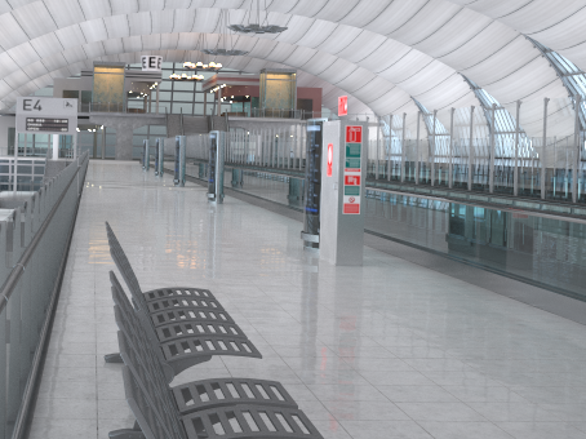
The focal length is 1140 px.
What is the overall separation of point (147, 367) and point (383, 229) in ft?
45.5

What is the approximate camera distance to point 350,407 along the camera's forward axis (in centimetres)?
643

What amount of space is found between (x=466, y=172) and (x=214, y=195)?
482 inches

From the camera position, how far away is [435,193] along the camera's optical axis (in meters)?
18.9

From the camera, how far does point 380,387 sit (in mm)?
7000

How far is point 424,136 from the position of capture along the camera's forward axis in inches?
807

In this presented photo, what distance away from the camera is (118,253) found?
6.07m

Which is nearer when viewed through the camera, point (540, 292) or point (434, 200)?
point (540, 292)

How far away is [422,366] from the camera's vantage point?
7788 millimetres

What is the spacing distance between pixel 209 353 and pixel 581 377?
3.25 m

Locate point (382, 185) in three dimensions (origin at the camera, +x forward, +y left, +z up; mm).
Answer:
(22221, -1717, 668)

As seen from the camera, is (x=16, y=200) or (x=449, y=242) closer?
(x=449, y=242)

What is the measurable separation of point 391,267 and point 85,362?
294 inches

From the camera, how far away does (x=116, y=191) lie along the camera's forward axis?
116 ft

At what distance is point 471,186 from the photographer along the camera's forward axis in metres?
17.9

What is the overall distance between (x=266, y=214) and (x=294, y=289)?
44.4ft

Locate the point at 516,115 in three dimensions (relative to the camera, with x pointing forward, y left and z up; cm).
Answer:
(1602, -309, 144)

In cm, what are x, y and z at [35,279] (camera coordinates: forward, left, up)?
(756, 171, -40)

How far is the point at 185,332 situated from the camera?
5.88m

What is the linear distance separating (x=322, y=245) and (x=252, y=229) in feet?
17.6

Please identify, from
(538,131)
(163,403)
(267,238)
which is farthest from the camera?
(267,238)

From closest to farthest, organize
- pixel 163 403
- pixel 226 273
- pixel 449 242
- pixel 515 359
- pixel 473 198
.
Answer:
1. pixel 163 403
2. pixel 515 359
3. pixel 226 273
4. pixel 449 242
5. pixel 473 198

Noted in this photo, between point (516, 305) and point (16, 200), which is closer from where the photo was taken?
point (516, 305)
